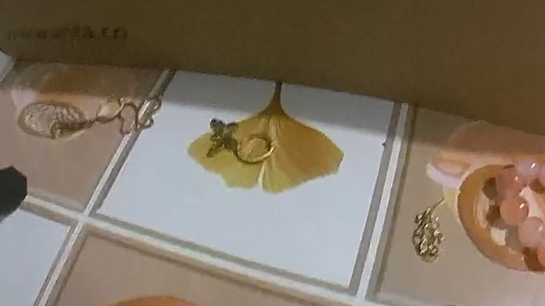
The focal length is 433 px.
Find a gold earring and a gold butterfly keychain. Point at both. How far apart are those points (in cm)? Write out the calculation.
Gold earring: at (240, 146), depth ≈ 15.1 cm
Gold butterfly keychain: at (105, 113), depth ≈ 16.6 cm
Offset in the image plane ≈ 6.0 cm
Depth offset = 16.6 - 15.1 = 1.5 cm
Straight-line distance = √(offset in the image plane² + depth offset²) = √(6.0² + 1.5²) = 6.2 cm
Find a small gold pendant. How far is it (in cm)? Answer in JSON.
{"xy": [428, 234], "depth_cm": 12.9}
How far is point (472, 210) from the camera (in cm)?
13.1
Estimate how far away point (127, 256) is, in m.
0.14
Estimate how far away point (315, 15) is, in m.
0.13
